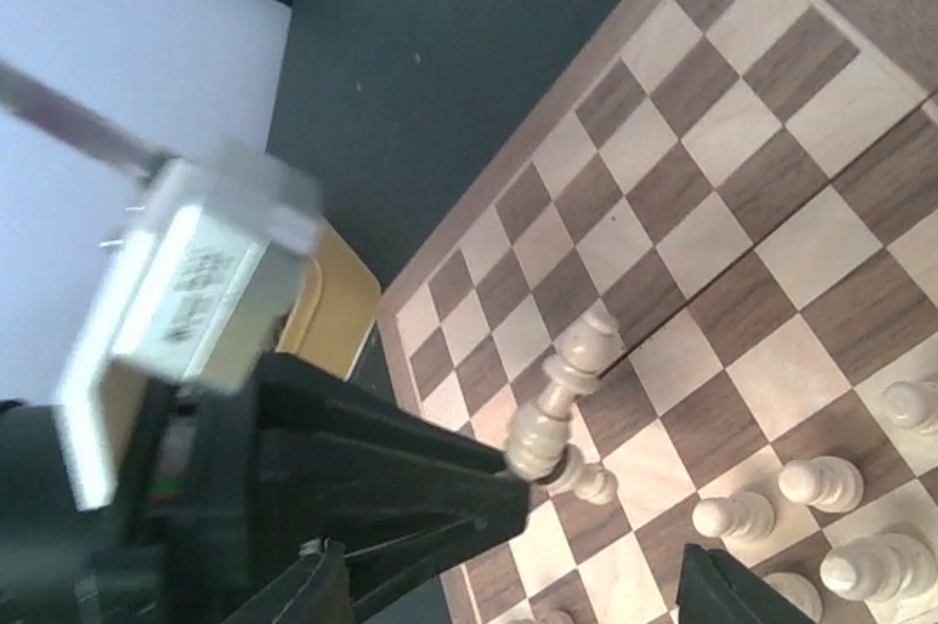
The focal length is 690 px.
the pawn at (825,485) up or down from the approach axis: down
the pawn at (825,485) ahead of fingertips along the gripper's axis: 78 mm
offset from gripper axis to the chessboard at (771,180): right: 88 mm / up: 22 mm
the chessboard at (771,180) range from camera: 230 mm
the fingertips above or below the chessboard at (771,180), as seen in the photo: below
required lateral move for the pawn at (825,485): right
